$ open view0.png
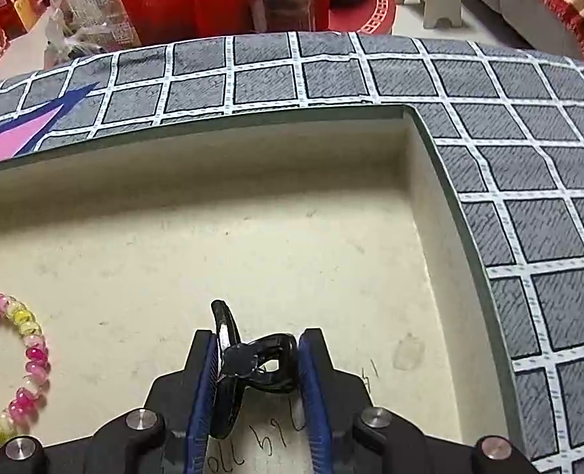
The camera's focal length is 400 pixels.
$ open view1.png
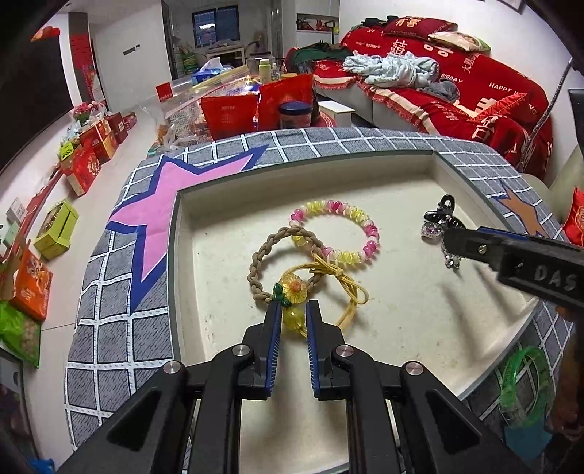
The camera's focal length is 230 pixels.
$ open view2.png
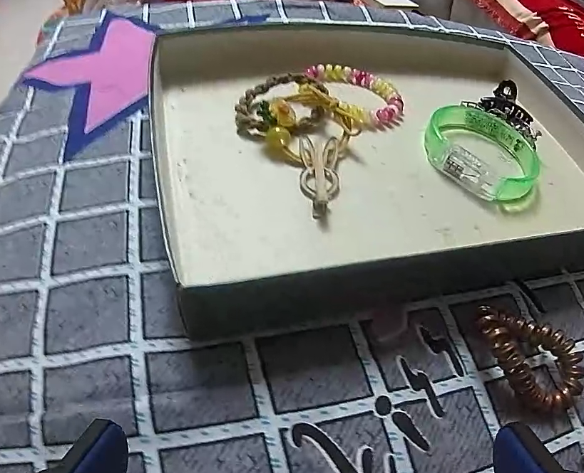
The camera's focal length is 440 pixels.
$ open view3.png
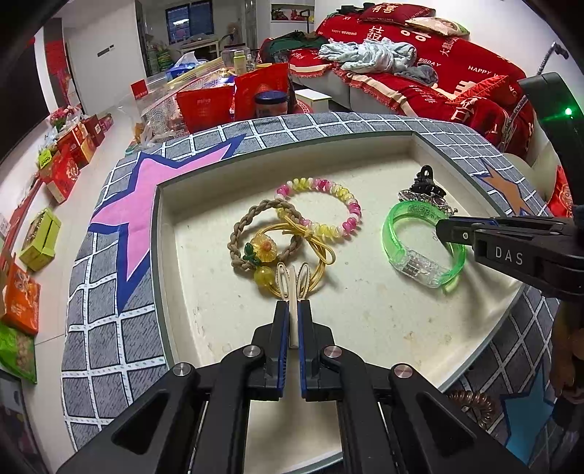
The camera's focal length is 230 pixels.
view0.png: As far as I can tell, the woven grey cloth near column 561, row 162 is 18.3 cm from the camera.
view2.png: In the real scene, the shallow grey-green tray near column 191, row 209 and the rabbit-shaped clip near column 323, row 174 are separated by 6.7 cm, point to point.
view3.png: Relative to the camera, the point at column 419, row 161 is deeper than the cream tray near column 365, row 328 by 10.7 cm.
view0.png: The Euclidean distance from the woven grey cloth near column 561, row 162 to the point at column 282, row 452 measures 19.8 cm.
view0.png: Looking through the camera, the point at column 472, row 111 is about 20.8 cm away.
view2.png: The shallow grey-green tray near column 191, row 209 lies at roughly 20.5 cm from the camera.
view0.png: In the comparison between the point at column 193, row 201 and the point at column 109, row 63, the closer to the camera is the point at column 193, row 201.
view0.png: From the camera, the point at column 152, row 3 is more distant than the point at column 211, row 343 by 38.9 cm.
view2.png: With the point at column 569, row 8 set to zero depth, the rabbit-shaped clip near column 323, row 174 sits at -82.0 cm.
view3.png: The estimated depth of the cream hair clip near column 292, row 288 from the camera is 13.6 cm.
